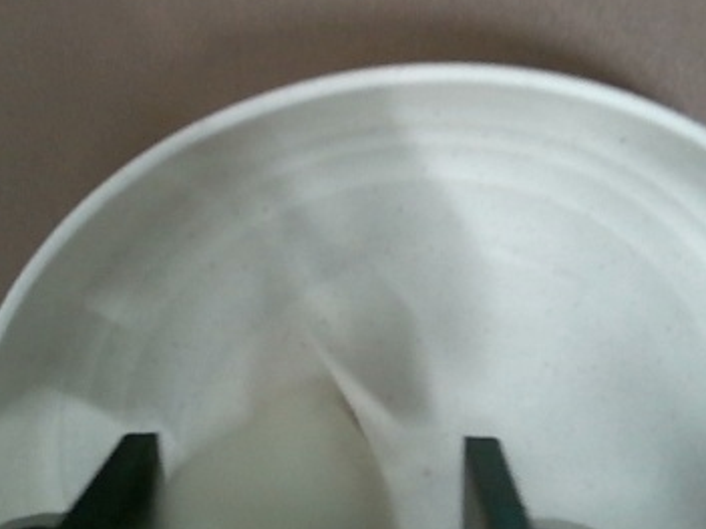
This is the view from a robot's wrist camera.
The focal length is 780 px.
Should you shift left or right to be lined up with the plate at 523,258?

Right

